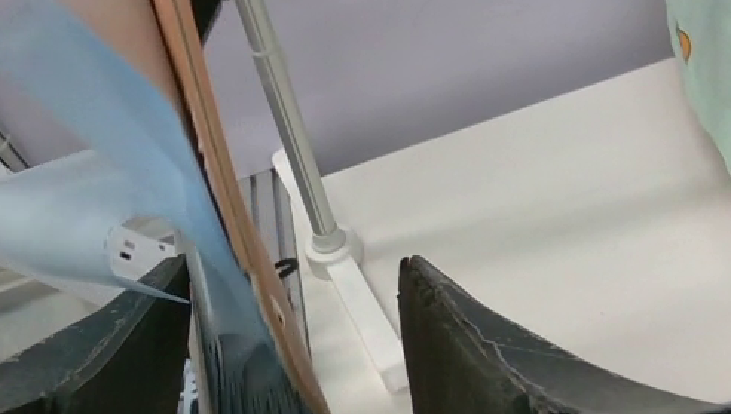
Which is farther from the spot the photo was taken from, the spot at pixel (190,97) or the spot at pixel (397,64)? Tell me briefly.
The spot at pixel (397,64) is more distant.
Please determine whether the spot at pixel (431,393) is closer to the camera than the spot at pixel (505,236). True or false?
true
Tell me the distance from the viewpoint to the spot at pixel (348,242). Answer in inches. Tell me briefly.
About 25.9 inches.
